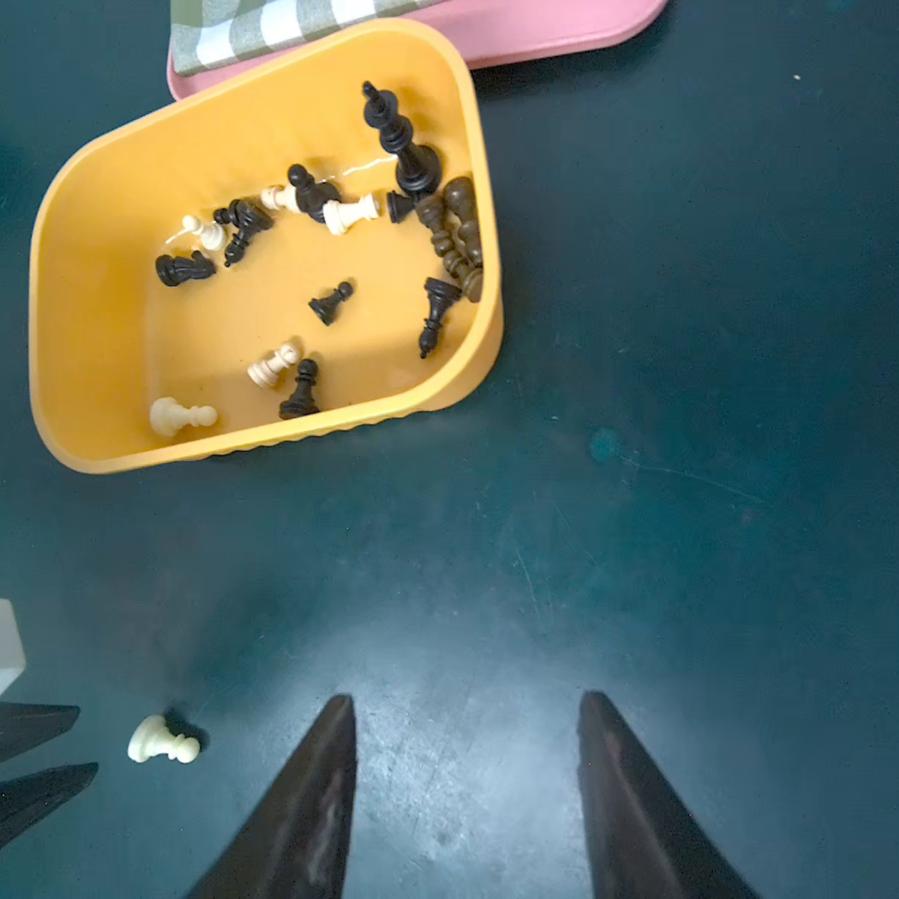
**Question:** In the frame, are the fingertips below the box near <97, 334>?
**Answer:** yes

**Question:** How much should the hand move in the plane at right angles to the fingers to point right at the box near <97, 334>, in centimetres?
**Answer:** left: 20.3 cm; up: 1.1 cm

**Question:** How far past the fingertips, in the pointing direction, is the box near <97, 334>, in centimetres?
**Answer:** ~21.6 cm

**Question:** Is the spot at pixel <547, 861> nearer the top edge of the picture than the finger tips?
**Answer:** no

